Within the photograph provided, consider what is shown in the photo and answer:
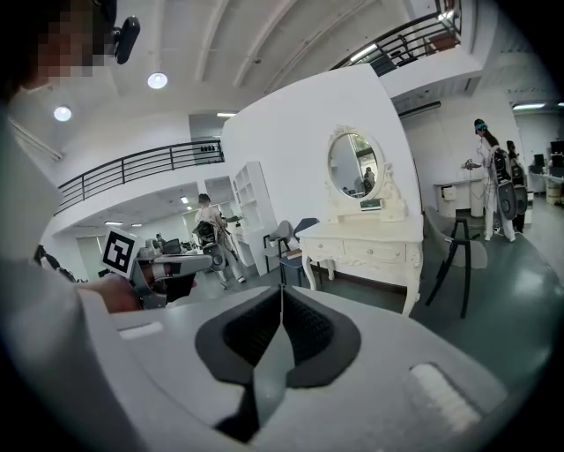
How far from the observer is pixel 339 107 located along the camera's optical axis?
34.65 inches

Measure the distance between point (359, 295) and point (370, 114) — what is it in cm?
160.9

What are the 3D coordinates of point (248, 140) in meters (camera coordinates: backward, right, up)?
(-2.218, -0.651, 1.539)

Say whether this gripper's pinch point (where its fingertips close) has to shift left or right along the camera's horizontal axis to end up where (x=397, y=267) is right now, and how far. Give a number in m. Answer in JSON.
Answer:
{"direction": "right", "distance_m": 0.642}

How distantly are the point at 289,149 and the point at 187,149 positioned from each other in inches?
133.00

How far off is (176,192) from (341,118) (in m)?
4.492

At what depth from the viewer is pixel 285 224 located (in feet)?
6.593

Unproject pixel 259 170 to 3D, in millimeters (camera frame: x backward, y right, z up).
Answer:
(-2128, -392, 877)

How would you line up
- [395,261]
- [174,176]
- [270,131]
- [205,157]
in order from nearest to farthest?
[395,261] < [270,131] < [174,176] < [205,157]

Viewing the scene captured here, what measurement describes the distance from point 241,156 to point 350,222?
2.492 m

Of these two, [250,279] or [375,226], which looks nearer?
[375,226]

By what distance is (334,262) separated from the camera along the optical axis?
151.7 cm

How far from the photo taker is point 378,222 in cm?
87.1

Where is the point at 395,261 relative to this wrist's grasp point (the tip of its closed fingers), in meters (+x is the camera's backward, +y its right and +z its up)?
(-0.482, 0.622, -0.158)

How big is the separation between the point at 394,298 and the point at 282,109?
2.399 metres

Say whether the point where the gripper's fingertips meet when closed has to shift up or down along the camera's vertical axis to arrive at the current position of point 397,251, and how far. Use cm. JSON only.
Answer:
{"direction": "down", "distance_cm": 9.4}

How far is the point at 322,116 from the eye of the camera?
3.397 ft

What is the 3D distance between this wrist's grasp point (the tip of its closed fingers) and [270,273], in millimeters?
2161

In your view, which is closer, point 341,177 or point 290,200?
point 341,177

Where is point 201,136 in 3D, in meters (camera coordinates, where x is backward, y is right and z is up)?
(-3.561, -2.710, 2.884)

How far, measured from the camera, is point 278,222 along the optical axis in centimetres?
221.0

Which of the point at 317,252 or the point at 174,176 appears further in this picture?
the point at 174,176

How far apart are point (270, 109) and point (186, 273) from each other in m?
2.138

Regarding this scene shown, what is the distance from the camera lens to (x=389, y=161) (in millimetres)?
773

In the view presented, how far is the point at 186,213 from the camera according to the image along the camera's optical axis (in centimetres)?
406.1

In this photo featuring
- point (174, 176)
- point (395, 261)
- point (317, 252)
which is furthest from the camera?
point (174, 176)

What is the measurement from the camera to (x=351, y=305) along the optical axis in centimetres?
7.2
